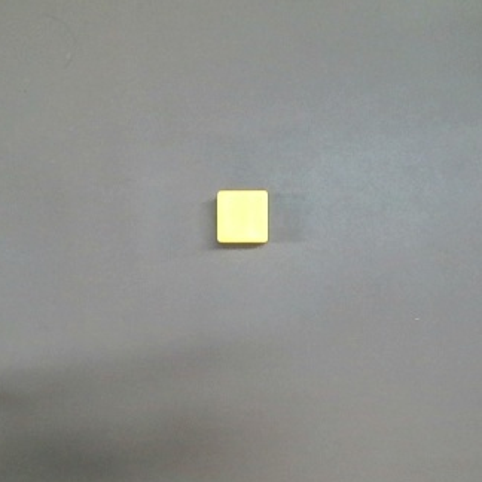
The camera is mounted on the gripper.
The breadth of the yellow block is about 5.0 cm.
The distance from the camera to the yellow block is 57.4 cm.
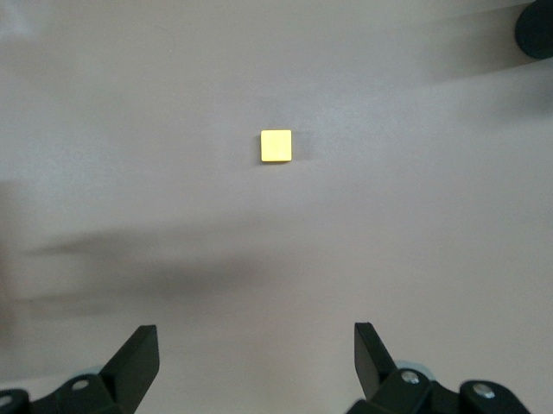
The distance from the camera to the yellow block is 55.8 cm.
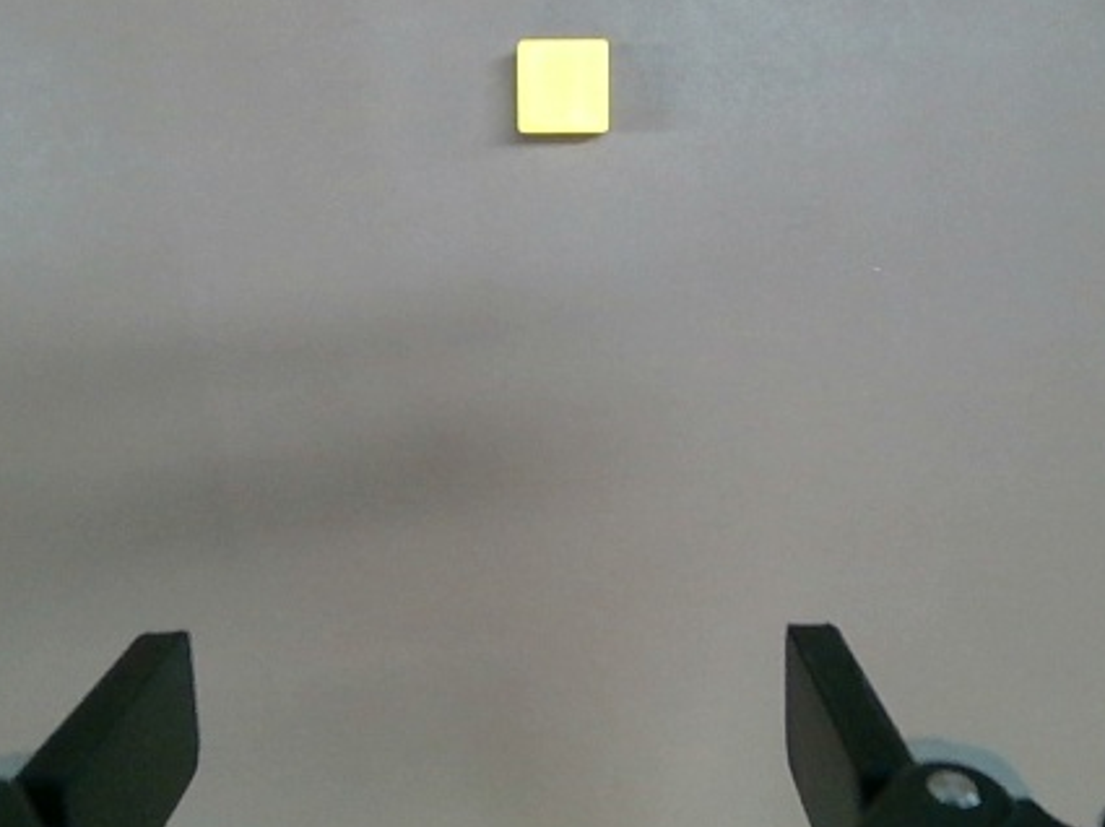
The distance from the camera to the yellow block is 55.5 cm.
